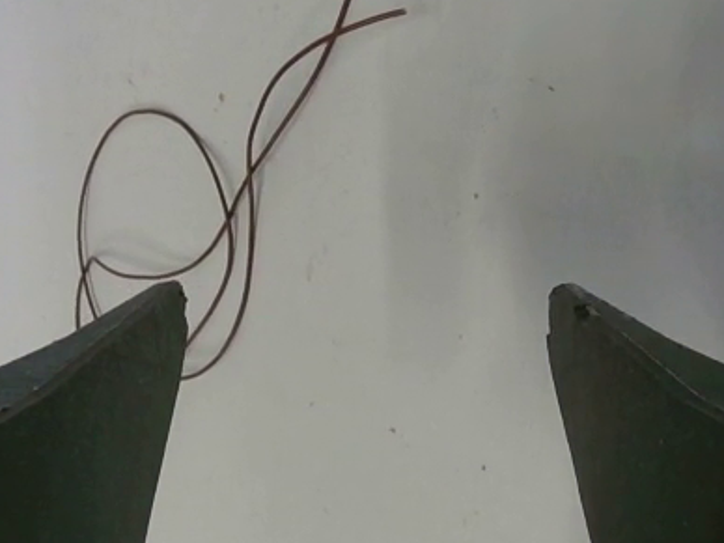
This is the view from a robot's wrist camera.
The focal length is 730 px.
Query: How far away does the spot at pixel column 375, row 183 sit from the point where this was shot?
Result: 24.0 cm
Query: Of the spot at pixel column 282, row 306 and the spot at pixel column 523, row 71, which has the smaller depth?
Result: The spot at pixel column 523, row 71
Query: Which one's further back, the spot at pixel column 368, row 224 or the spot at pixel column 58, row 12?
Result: The spot at pixel column 58, row 12
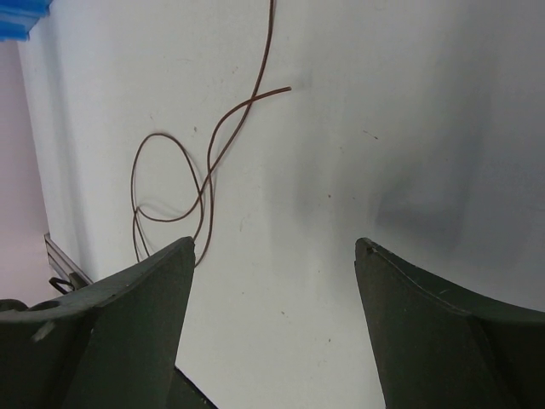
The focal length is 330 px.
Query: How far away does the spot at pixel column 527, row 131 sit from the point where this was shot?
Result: 11.0 cm
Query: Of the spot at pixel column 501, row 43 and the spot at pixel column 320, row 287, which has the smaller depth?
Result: The spot at pixel column 501, row 43
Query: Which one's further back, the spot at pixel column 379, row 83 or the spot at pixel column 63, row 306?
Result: The spot at pixel column 379, row 83
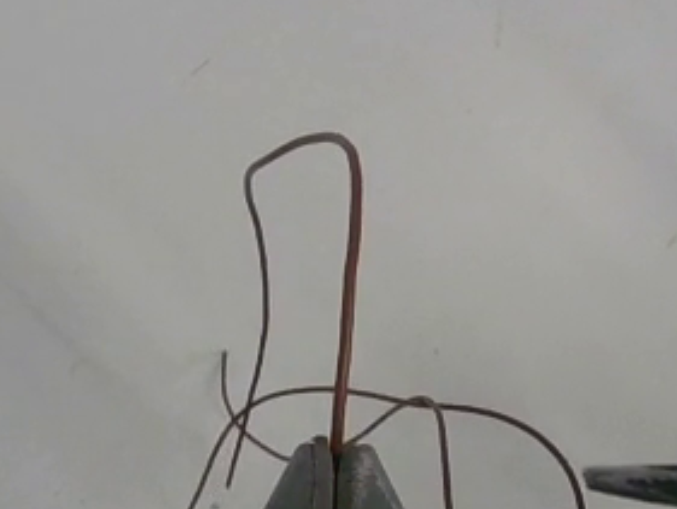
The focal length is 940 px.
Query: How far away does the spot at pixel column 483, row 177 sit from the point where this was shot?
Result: 47.3 cm
